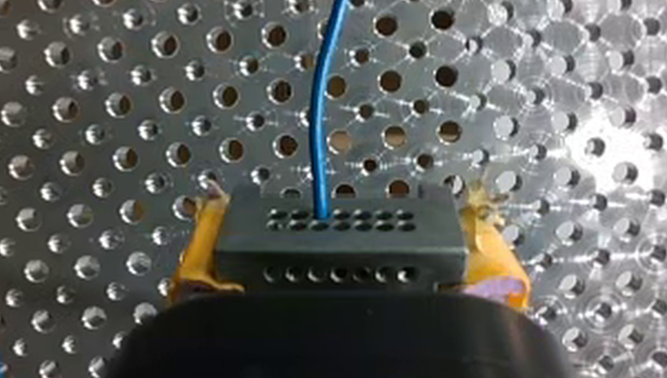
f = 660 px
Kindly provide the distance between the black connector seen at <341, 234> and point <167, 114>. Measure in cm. ~14.8 cm
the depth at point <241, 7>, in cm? ~24.0 cm
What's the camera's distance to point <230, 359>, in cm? ~7.7 cm
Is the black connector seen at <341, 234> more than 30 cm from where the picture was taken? No
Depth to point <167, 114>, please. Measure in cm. ~24.5 cm
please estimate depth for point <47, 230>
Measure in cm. ~25.5 cm
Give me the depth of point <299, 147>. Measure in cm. ~24.3 cm
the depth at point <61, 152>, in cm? ~25.0 cm
